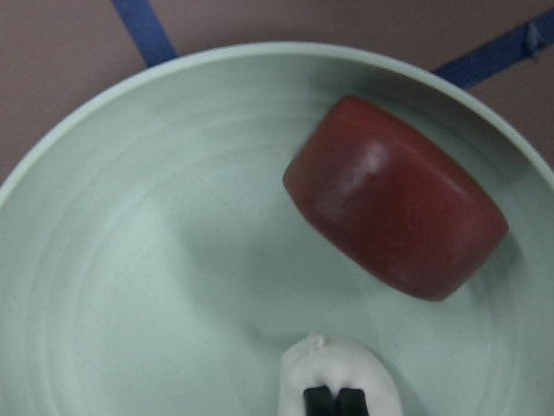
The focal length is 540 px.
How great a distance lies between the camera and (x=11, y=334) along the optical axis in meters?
0.166

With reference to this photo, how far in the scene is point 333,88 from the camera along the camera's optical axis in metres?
0.154

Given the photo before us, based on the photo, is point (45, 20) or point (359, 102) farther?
point (45, 20)

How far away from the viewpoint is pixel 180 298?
177mm

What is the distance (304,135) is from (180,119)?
0.037 meters

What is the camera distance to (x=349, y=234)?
0.138m

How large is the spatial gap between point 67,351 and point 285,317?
72 mm

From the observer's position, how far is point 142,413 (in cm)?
18.3

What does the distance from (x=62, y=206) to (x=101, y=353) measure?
5.2cm

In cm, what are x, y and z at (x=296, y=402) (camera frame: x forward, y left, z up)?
(17.3, -0.6, -6.3)

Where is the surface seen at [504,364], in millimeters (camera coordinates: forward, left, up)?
(178, -77, -53)

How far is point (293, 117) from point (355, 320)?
0.070 metres

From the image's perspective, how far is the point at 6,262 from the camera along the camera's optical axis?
0.159m

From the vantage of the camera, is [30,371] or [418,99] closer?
[418,99]

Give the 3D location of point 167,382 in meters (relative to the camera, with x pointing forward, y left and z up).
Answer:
(0.182, 0.037, -0.059)

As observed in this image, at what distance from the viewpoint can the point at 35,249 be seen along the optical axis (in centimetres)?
16.2

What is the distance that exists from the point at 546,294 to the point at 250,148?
0.104 meters

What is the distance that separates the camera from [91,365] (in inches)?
7.02

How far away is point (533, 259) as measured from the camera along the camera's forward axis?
0.542 ft

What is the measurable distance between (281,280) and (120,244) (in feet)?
0.174

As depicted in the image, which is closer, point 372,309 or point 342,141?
point 342,141
